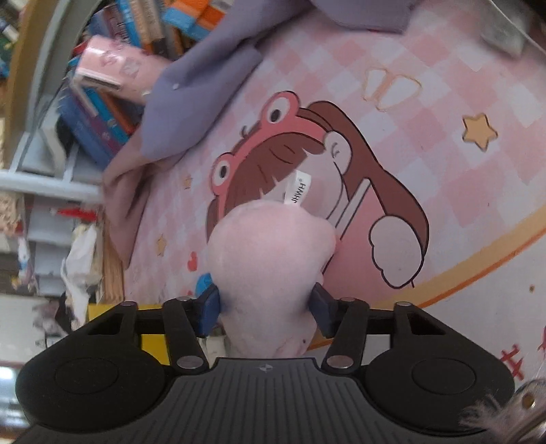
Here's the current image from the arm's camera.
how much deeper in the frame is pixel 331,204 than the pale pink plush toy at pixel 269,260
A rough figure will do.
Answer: 6 cm
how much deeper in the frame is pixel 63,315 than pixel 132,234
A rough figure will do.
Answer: 36 cm
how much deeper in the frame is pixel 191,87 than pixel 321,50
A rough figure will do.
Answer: 6 cm
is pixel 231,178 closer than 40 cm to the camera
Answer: yes
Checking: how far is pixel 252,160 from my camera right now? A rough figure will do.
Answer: 25 cm
